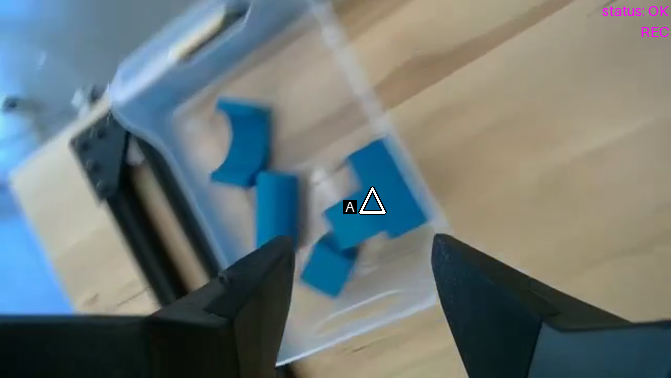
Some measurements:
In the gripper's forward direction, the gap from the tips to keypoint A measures 11 centimeters.
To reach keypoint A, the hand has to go right.
